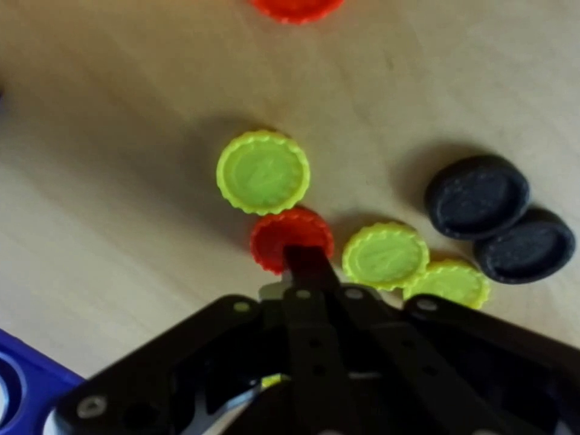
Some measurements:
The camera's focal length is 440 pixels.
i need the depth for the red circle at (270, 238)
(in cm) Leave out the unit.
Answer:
16.8
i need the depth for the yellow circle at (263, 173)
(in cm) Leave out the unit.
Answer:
15.1
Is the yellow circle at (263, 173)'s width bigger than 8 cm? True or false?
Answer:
false
